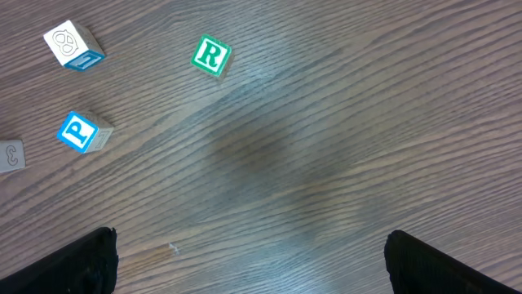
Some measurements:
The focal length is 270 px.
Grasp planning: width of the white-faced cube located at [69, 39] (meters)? 0.037 m
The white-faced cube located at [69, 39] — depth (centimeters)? 23.2 cm
